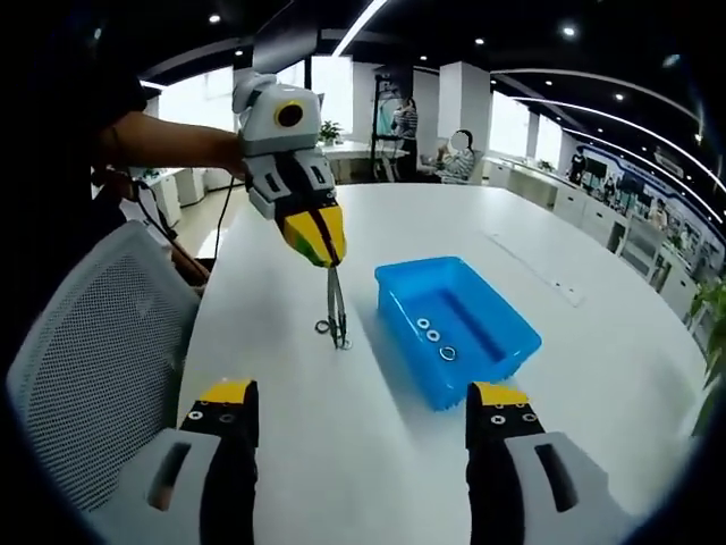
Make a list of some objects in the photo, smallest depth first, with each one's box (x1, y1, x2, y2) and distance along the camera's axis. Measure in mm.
metal washer: [439, 346, 456, 361]; 236 mm
blue plastic tray: [374, 257, 541, 410]; 249 mm
green potted plant: [319, 120, 341, 145]; 2730 mm
white cabinet: [175, 168, 205, 207]; 2884 mm

